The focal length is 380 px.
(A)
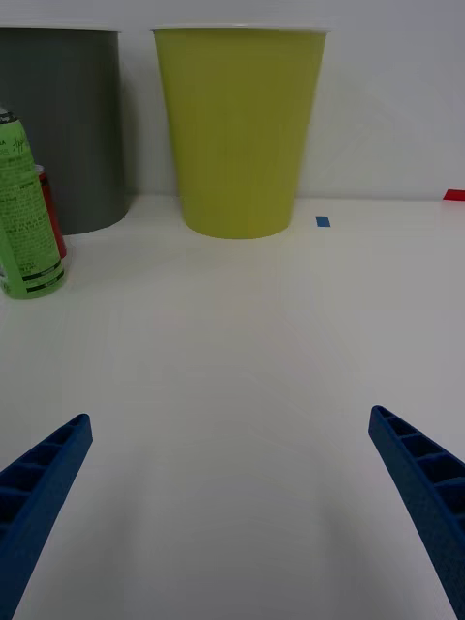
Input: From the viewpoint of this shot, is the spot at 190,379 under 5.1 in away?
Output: No.
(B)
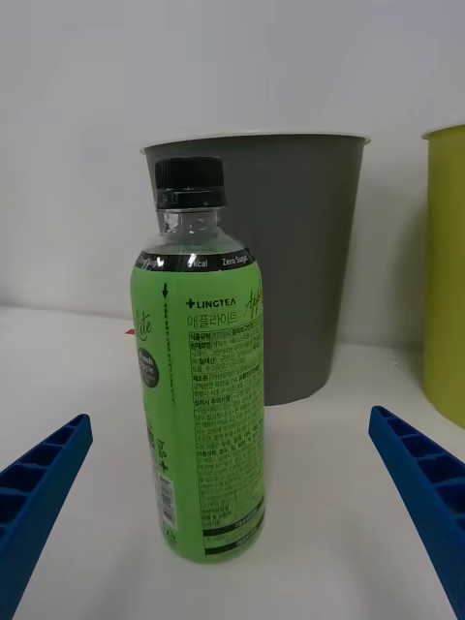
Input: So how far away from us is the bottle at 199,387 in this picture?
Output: About 6.7 in.
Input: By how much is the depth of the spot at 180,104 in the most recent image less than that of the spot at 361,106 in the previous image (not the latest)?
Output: 4.5 in.
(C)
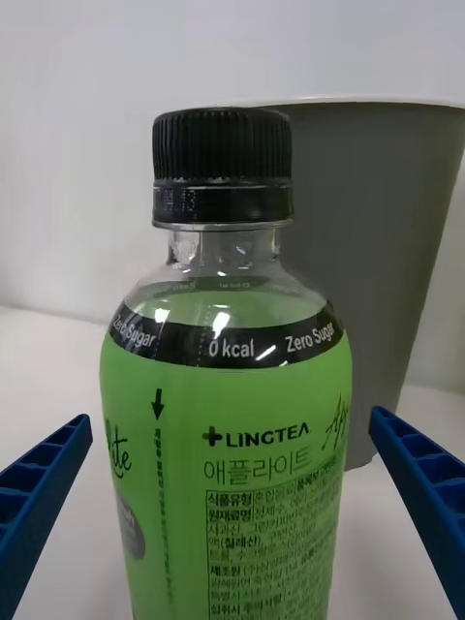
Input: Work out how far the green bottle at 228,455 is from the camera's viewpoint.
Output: About 2.9 in.
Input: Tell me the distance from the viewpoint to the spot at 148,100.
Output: About 15.8 in.
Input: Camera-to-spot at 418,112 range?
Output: About 7.0 in.
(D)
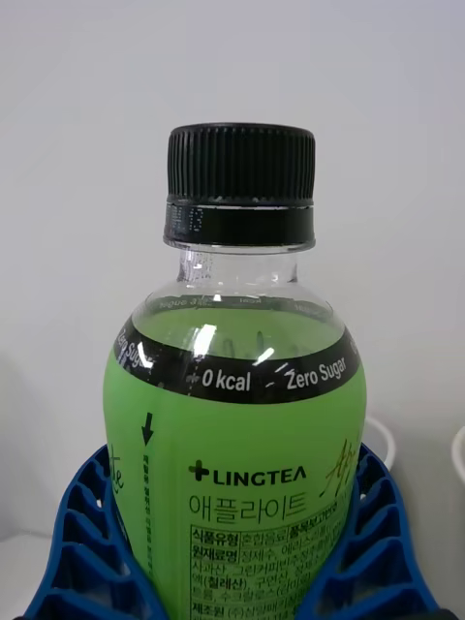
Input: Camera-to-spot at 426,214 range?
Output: About 13.2 in.
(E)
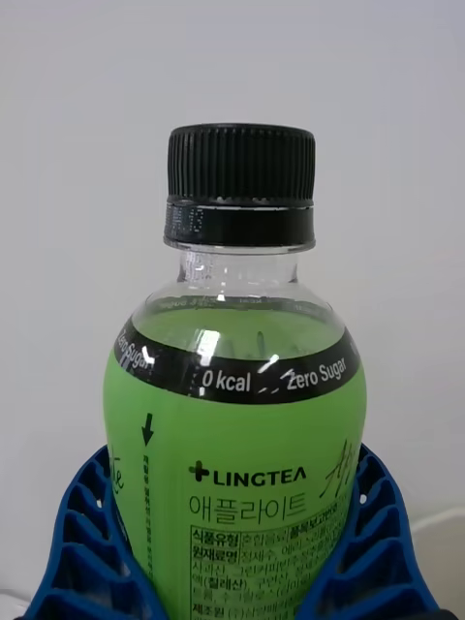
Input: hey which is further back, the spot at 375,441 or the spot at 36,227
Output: The spot at 36,227.
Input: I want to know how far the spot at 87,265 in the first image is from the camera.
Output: About 17.6 in.
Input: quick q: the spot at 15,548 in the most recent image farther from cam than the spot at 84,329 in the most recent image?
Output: Yes.
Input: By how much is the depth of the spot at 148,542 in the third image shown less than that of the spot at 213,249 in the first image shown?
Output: 15.7 in.
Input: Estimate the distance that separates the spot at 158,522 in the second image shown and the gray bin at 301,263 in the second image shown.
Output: About 8.3 in.
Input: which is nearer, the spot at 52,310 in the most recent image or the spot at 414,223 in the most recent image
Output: The spot at 414,223 in the most recent image.
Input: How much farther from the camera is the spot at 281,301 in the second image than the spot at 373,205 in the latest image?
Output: 1.8 in.
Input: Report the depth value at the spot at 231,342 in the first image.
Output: About 13.2 in.
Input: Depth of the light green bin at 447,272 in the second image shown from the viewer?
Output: About 11.4 in.
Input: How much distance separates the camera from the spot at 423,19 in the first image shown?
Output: About 19.9 in.
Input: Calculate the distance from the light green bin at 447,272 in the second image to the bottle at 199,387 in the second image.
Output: About 8.9 in.
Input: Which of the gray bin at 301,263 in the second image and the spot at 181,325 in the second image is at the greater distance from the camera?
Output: The gray bin at 301,263 in the second image.
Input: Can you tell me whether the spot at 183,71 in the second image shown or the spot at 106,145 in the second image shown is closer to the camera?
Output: The spot at 183,71 in the second image shown.
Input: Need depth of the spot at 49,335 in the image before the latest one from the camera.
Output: About 22.7 in.
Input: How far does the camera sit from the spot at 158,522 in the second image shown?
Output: About 9.2 in.
